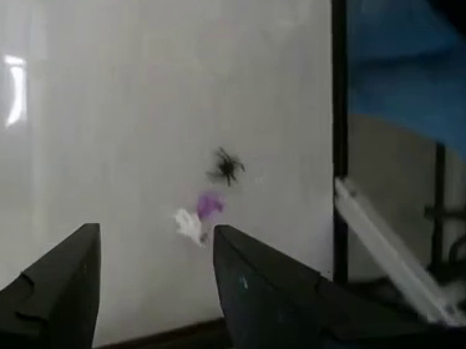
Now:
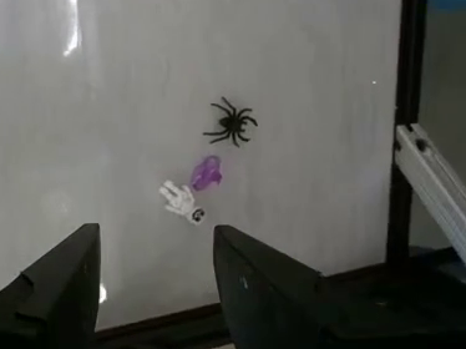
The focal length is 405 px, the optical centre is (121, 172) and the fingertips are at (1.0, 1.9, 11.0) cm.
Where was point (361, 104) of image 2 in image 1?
[309, 161]
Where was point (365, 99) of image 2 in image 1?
[311, 158]
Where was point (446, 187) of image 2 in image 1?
[374, 223]
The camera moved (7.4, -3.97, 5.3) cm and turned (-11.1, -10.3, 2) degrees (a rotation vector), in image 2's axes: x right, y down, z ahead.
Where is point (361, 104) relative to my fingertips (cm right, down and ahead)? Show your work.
In image 1: (309, 161)
Lens distortion: small
Corrected for the turn = (309, 161) rotated by (11.1, 10.3, -2) degrees = (412, 66)
Disparity in x = 412 - 361 = 51 px
Pixels from centre = 412 - 121 = 291 px
Depth = (focal length * move right - pixels from centre * move ahead) / disparity = (405 * 7.4 - 291 * 5.3) / 51 = (2997 - 1542.3) / 51 = 1454.7 / 51 = 28.5 cm
Right of the camera ≈ 17.0 cm
Down from the camera ≈ -4.9 cm
From the fingertips = (right, down, depth) - fingertips = (17.0, -4.9, 28.5) - (1.0, 1.9, 11.0) = (16.0, -6.8, 17.5) cm
Is that point where the fingertips would close? no
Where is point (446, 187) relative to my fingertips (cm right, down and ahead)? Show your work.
In image 1: (374, 223)
Lens distortion: small
Corrected for the turn = (374, 223) rotated by (11.1, 10.3, -2) degrees = (489, 134)
Disparity in y = 134 - 187 = -53 px
Pixels from centre = 134 - 172 = -38 px
Depth = (focal length * move down - pixels from centre * move ahead) / disparity = (405 * (-3.97) - (-38) * 5.3) / (-53) = (-1607.85 - (-201.4)) / (-53) = -1406.45 / (-53) = 26.5 cm
Right of the camera ≈ 21.6 cm
Down from the camera ≈ 1.0 cm
From the fingertips = (right, down, depth) - fingertips = (21.6, 1.0, 26.5) - (1.0, 1.9, 11.0) = (20.6, -0.9, 15.5) cm
Is that point where the fingertips would close? no
